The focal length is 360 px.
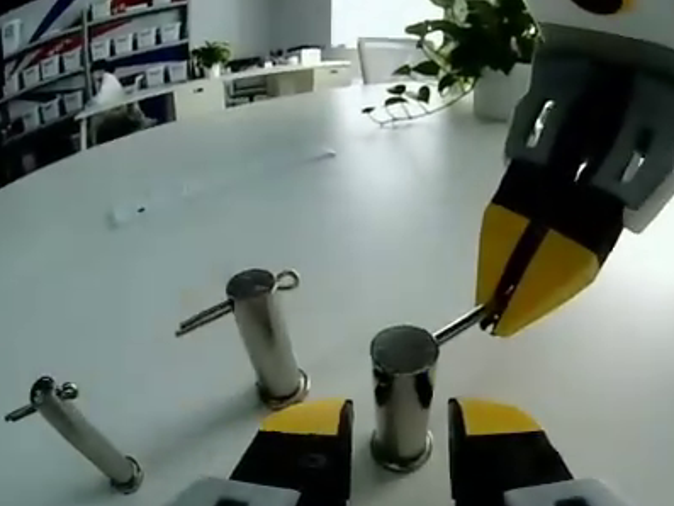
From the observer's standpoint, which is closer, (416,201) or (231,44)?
(416,201)

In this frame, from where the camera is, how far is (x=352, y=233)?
0.287 meters

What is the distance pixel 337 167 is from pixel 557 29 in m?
0.331

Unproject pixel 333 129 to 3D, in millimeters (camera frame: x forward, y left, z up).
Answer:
(598, 10, 212)

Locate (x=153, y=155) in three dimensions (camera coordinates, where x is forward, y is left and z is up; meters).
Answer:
(0.574, 0.338, 0.170)

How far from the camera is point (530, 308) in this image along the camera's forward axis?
11.5cm

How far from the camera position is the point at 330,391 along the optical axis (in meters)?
0.162

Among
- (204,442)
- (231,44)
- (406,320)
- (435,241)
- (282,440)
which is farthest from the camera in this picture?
(231,44)

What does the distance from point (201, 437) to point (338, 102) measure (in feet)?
2.806

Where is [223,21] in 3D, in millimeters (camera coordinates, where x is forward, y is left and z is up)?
(4187, 1759, 3244)

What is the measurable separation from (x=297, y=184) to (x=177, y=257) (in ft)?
0.529

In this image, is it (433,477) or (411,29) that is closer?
(433,477)

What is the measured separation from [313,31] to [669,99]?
15.853ft

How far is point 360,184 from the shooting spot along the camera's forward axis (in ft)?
1.223

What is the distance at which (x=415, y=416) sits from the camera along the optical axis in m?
0.104

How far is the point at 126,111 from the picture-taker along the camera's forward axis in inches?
127.91

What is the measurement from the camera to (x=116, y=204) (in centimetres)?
38.8

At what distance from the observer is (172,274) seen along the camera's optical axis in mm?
253

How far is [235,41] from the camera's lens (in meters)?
4.420

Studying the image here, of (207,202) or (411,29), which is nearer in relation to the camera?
(207,202)

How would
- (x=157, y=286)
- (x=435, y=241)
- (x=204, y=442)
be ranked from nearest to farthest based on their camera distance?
(x=204, y=442)
(x=157, y=286)
(x=435, y=241)

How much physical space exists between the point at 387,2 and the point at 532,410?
12.422ft

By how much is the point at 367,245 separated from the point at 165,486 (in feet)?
0.690
